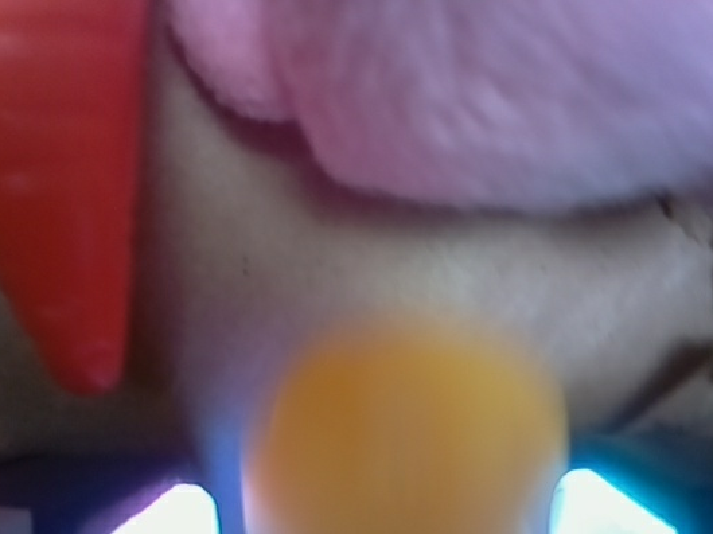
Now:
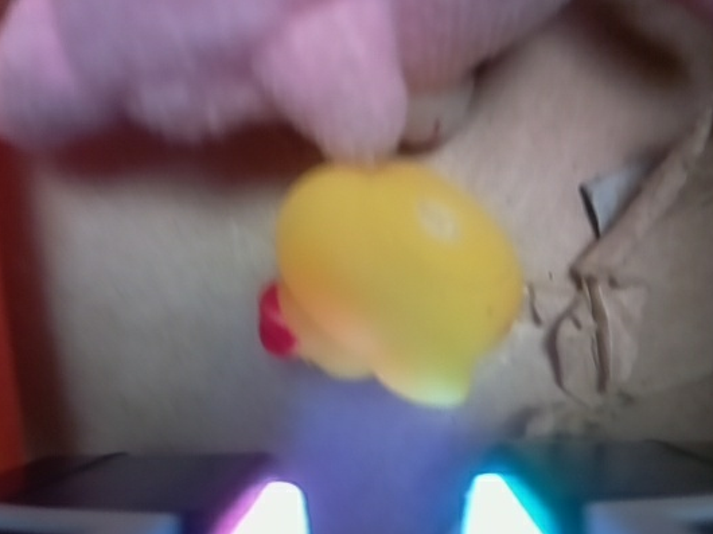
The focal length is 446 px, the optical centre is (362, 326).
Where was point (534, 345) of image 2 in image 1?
[705, 270]
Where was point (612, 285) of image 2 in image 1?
out of view
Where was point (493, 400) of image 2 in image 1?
[656, 322]
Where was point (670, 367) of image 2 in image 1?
out of view
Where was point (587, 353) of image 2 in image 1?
out of view
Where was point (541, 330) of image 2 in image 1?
out of view
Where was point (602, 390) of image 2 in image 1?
out of view
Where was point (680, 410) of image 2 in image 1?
out of view
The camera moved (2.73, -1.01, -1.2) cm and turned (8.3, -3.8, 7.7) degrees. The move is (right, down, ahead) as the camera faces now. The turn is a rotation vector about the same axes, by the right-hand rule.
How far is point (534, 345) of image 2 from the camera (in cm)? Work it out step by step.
Same point in image 1: (705, 270)
Lens distortion: too large to triangulate
Depth by eye ≈ 7.4 cm
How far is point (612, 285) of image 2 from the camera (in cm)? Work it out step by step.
Same point in image 1: out of view, so can't triangulate
Depth by eye ≈ 7.2 cm
